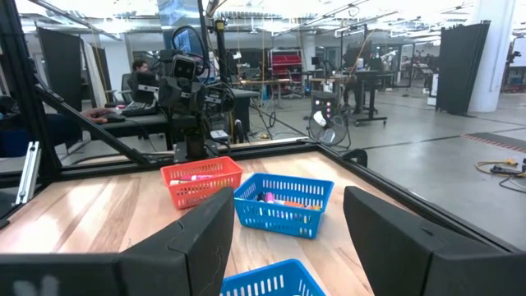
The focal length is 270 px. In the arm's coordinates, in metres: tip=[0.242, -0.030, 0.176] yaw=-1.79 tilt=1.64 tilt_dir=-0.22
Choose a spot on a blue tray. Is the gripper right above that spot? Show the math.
Blue tray: at (289, 220)
Going straight down, the gripper lands: below the picture
Gap right in the picture ≈ 0.031 m
Gap up in the picture ≈ 0.254 m
Picture right, in the arm's axes = (cos(yaw), sin(yaw)) = (cos(-1.79), sin(-1.79)) = (-0.217, -0.976)
Picture up, in the arm's axes = (-sin(yaw), cos(yaw)) = (0.976, -0.217)
Move = gap right · picture right + gap up · picture up = 0.031 · (-0.217, -0.976) + 0.254 · (0.976, -0.217) = (0.241, -0.085) m
Goal = tip + move = (0.242, -0.030) + (0.241, -0.085) = (0.483, -0.115) m
Distance to move = √(0.241² + (-0.085)²) = 0.256 m
Lined up (within 0.02 m)? 0.256 ≥ 0.02, so no
